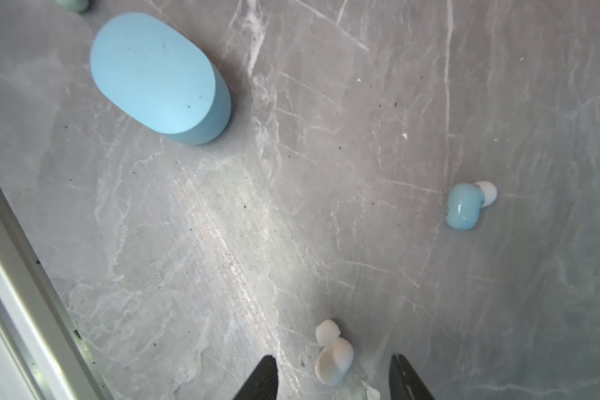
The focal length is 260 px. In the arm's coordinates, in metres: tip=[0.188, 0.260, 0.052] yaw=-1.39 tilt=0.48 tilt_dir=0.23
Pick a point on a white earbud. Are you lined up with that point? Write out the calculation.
White earbud: pixel (334, 360)
Going straight down, the gripper lands at: (332, 329)
Gap right in the picture: about 0.001 m
Gap up in the picture: about -0.011 m
Picture right, in the arm's axes = (cos(yaw), sin(yaw)) = (cos(-1.39), sin(-1.39)) = (0.180, -0.984)
Picture up, in the arm's axes = (-sin(yaw), cos(yaw)) = (0.984, 0.180)
Move = gap right * picture right + gap up * picture up = 0.001 * (0.180, -0.984) + (-0.011) * (0.984, 0.180) = (-0.011, -0.003) m
New position = tip + move = (0.188, 0.260) + (-0.011, -0.003) = (0.177, 0.257) m
Length of the move = sqrt((-0.011)^2 + (-0.003)^2) = 0.011 m
Lined up (within 0.02 m)? 0.011 < 0.02, so yes
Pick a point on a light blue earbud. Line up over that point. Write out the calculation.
Light blue earbud: pixel (464, 206)
Going straight down, the gripper lands at: (332, 329)
Gap right in the picture: about 0.062 m
Gap up in the picture: about 0.058 m
Picture right, in the arm's axes = (cos(yaw), sin(yaw)) = (cos(-1.39), sin(-1.39)) = (0.180, -0.984)
Picture up, in the arm's axes = (-sin(yaw), cos(yaw)) = (0.984, 0.180)
Move = gap right * picture right + gap up * picture up = 0.062 * (0.180, -0.984) + 0.058 * (0.984, 0.180) = (0.068, -0.051) m
New position = tip + move = (0.188, 0.260) + (0.068, -0.051) = (0.256, 0.209) m
Length of the move = sqrt(0.068^2 + (-0.051)^2) = 0.085 m
Lined up before the move (within 0.02 m)? 0.085 >= 0.02, so no
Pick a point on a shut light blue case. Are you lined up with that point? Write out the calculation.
Shut light blue case: pixel (157, 75)
Going straight down, the gripper lands at: (332, 329)
Gap right in the picture: about -0.074 m
Gap up in the picture: about 0.110 m
Picture right, in the arm's axes = (cos(yaw), sin(yaw)) = (cos(-1.39), sin(-1.39)) = (0.180, -0.984)
Picture up, in the arm's axes = (-sin(yaw), cos(yaw)) = (0.984, 0.180)
Move = gap right * picture right + gap up * picture up = -0.074 * (0.180, -0.984) + 0.110 * (0.984, 0.180) = (0.095, 0.093) m
New position = tip + move = (0.188, 0.260) + (0.095, 0.093) = (0.283, 0.353) m
Length of the move = sqrt(0.095^2 + 0.093^2) = 0.133 m
Lined up (within 0.02 m)? 0.133 >= 0.02, so no
